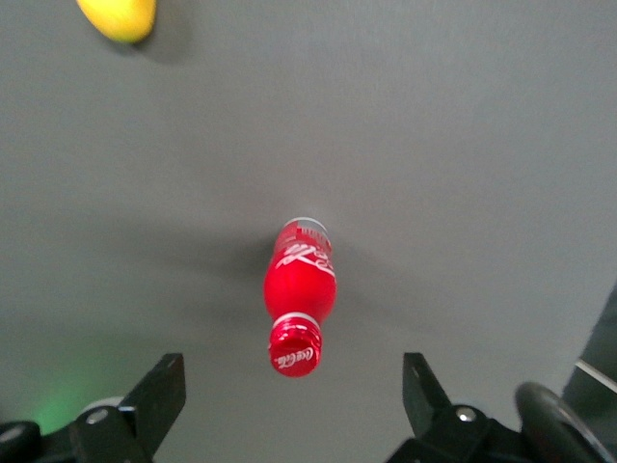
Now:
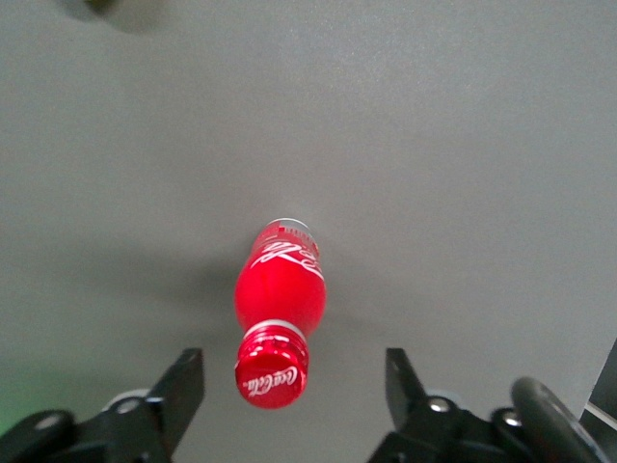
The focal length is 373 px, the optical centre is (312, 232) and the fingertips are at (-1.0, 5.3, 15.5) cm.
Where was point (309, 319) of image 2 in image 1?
[323, 310]
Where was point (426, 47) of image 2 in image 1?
[423, 64]
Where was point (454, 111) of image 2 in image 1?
[451, 120]
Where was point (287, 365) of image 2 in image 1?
[306, 346]
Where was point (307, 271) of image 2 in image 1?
[320, 271]
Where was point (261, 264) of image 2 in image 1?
[284, 266]
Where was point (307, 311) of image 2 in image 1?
[320, 304]
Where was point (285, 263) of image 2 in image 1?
[303, 265]
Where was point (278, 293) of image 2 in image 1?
[297, 291]
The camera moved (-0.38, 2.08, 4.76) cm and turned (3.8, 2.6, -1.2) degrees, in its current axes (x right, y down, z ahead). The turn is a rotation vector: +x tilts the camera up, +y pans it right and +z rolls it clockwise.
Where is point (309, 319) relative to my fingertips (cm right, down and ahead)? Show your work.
In image 1: (323, 310)
Lens distortion: small
Corrected for the turn = (323, 310) rotated by (-3.8, -2.6, 1.2) degrees = (304, 336)
Parallax in y = 336 - 319 = 17 px
Pixels from centre = 336 - 232 = 104 px
Depth = (focal length * move down - pixels from centre * move ahead) / parallax = (373 * 2.08 - 104 * 4.76) / 17 = (775.84 - 495.04) / 17 = 280.8 / 17 = 16.5 cm
Right of the camera = (x - centre x) * depth / focal length = (309 - 312) * 16.5 / 373 = -0.1 cm
Down from the camera = (y - centre y) * depth / focal length = (319 - 232) * 16.5 / 373 = 3.8 cm
Offset = (right, down, depth) - fingertips = (-0.1, 3.8, 16.5) - (-1.0, 5.3, 15.5) = (0.9, -1.5, 1.0) cm
If I closed now, would that point be between the fingertips? maybe
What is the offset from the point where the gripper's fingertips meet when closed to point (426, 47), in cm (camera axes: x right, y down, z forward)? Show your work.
In image 1: (423, 64)
Lens distortion: small
Corrected for the turn = (423, 64) rotated by (-3.8, -2.6, 1.2) degrees = (405, 97)
Parallax in y = 97 - 47 = 50 px
Pixels from centre = 97 - 232 = -135 px
Depth = (focal length * move down - pixels from centre * move ahead) / parallax = (373 * 2.08 - (-135) * 4.76) / 50 = (775.84 - (-642.6)) / 50 = 1418.44 / 50 = 28.4 cm
Right of the camera: about 8.8 cm
Down from the camera: about -14.2 cm
Offset = (right, down, depth) - fingertips = (8.8, -14.2, 28.4) - (-1.0, 5.3, 15.5) = (9.8, -19.5, 12.9) cm
If I closed now, would that point be between the fingertips? no
